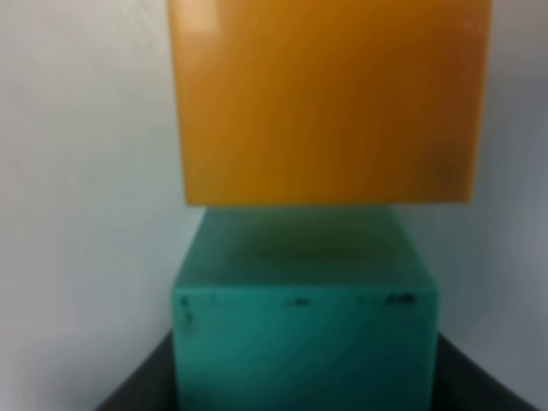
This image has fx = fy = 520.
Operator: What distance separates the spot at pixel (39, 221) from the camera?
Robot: 104 mm.
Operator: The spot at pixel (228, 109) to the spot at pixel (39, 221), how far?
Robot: 55 mm.
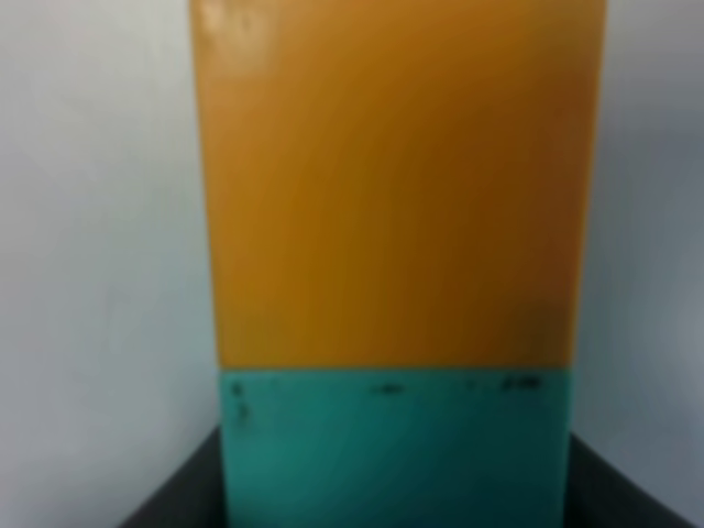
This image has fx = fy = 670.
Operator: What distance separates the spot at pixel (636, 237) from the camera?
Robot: 104 mm.
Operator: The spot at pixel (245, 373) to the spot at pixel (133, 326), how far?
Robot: 30 mm.
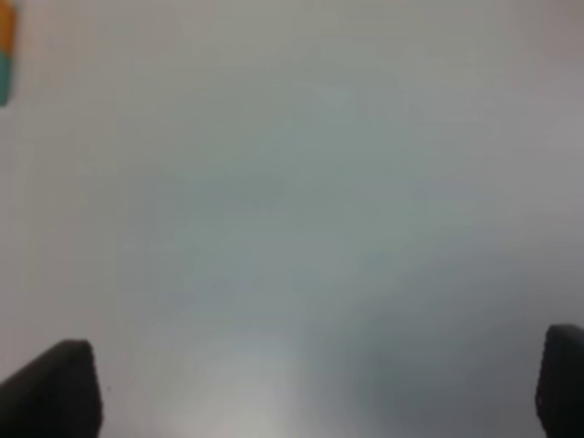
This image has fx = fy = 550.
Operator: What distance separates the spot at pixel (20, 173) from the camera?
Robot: 355 mm.
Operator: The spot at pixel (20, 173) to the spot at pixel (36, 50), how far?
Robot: 90 mm.
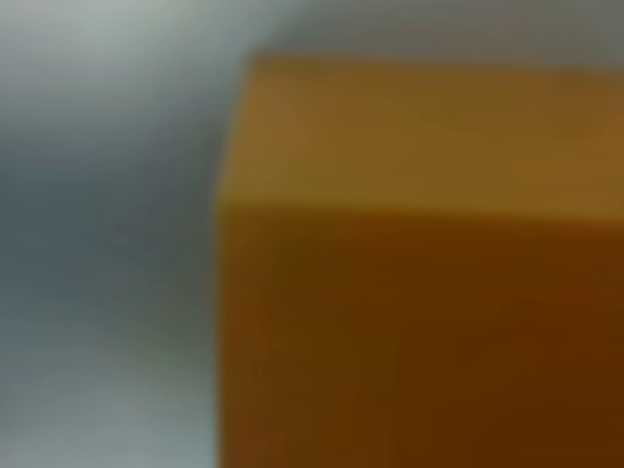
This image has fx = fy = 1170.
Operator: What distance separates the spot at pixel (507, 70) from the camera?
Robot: 120 mm.
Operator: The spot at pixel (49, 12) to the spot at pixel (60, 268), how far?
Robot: 29 mm.
